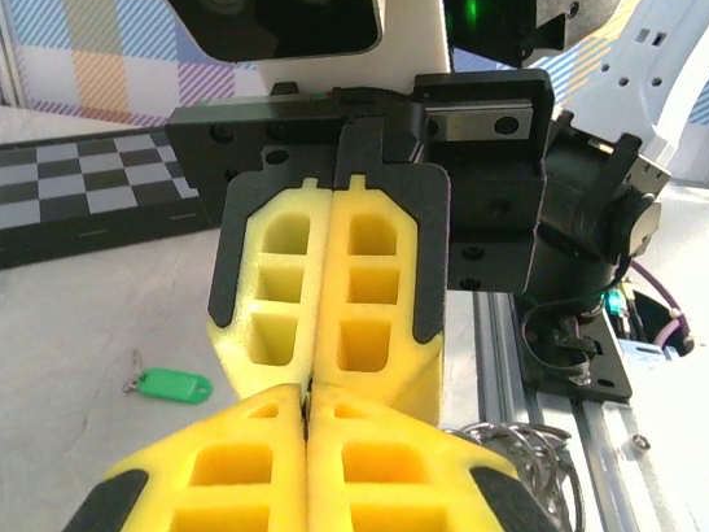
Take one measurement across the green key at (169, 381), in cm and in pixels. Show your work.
Actual span ~ 5.3 cm
Opposite edges: (135, 372), (210, 393)
Apparent span = sqrt((210 - 135)**2 + (393 - 372)**2) = 78 px
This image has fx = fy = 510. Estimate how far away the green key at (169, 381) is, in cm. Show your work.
Depth = focal length * actual span / apparent span = 510 * 5.3 / 78 = 34.7 cm
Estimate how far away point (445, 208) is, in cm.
10.8
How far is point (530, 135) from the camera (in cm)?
13.3
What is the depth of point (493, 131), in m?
0.132
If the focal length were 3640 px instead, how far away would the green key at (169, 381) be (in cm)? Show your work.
Depth = focal length * actual span / apparent span = 3640 * 5.3 / 78 = 247.3 cm
